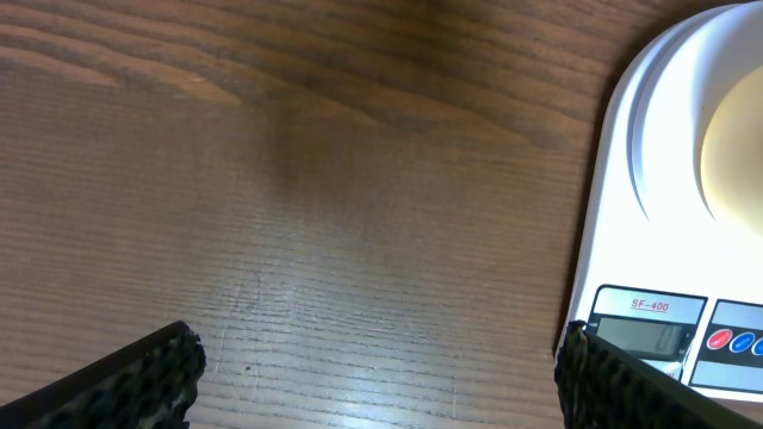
1. Determine whether the white scale seen at (669,290) is within 0.15 metres of the end-effector fingertips.
1) No 2) Yes
1)
